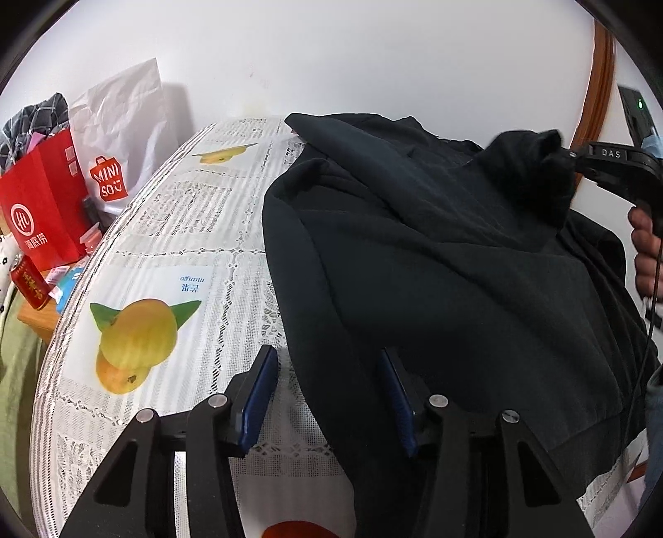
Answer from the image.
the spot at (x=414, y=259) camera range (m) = 0.160
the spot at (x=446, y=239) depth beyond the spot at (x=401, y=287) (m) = 0.028
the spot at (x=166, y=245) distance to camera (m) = 0.161
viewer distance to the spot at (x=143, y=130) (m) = 0.303
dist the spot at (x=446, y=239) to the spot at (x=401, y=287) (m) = 0.064
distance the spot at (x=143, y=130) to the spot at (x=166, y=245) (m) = 0.356
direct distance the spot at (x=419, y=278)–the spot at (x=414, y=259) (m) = 0.016
